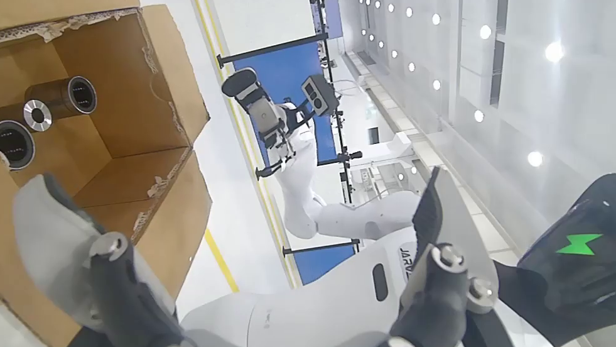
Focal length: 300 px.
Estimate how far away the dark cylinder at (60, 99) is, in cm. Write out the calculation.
Real span ≈ 4.7 cm
Edge pixels: (57, 81), (64, 118)
Span in the image = √((64 − 57)² + (118 − 81)²) = 38 px
Distance = focal length × real span / span in the image = 300 × 4.7 / 38 = 37.1 cm
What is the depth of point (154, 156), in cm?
50.8
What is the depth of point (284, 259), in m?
4.249
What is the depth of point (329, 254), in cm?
406.6
